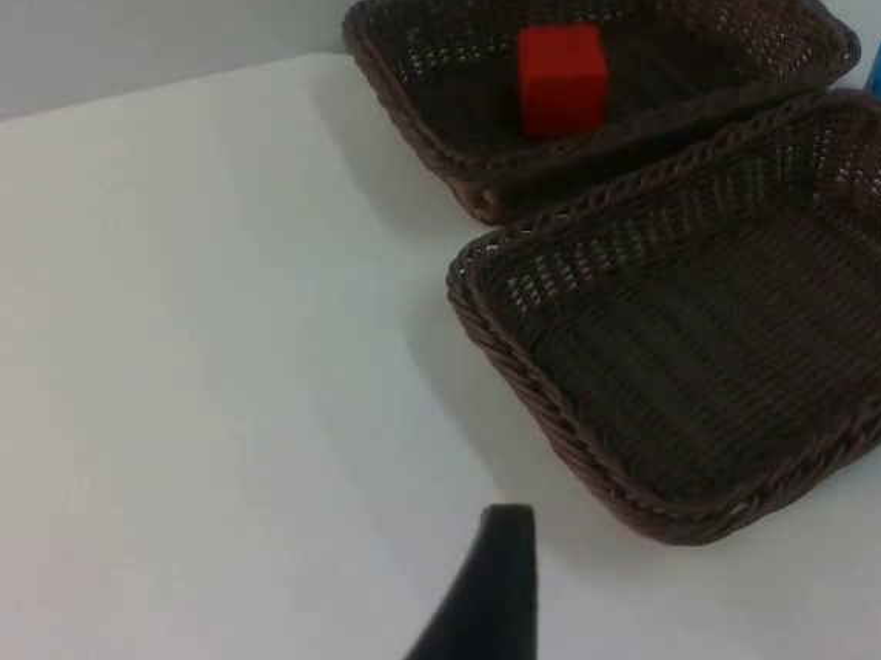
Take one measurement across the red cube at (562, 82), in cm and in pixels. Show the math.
Real span ≈ 5.3 cm
Endpoints: (519, 82), (607, 82)
Apparent span = 607 - 519 = 88 px
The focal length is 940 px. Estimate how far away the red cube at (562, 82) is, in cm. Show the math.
Distance = focal length · real span / apparent span = 940 · 5.3 / 88 = 56.6 cm
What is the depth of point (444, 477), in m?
0.465
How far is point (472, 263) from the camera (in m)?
0.472
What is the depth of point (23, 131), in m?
0.634
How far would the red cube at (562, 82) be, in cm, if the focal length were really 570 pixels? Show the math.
Distance = focal length · real span / apparent span = 570 · 5.3 / 88 = 34.3 cm
